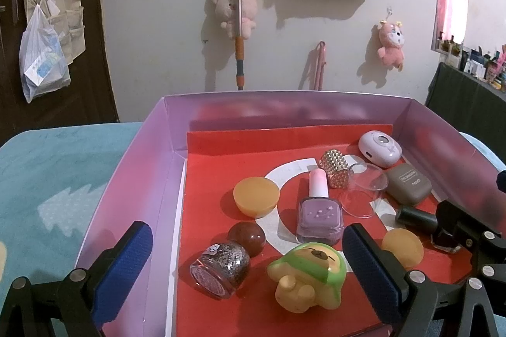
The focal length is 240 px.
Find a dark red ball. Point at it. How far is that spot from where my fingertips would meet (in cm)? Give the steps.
Where the fingertips would meet: at (245, 219), depth ≈ 13.1 cm
Dark red ball: at (248, 239), depth ≈ 15.0 cm
Ahead = object depth - fingertip depth = 15.0 - 13.1 = 1.9 cm
Right of the fingertips ≈ 0.2 cm
Down from the fingertips ≈ 1.9 cm
Straight-line distance = √(ahead² + right² + down²) = √(1.9² + 0.2² + 1.9²) = 2.7 cm
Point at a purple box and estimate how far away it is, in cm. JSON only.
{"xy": [123, 181], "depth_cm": 13.8}
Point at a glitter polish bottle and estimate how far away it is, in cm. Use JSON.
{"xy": [220, 268], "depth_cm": 12.6}
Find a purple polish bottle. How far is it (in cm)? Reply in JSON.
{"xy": [318, 212], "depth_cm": 17.0}
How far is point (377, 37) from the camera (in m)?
0.96
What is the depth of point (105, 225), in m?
0.11
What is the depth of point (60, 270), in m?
0.14
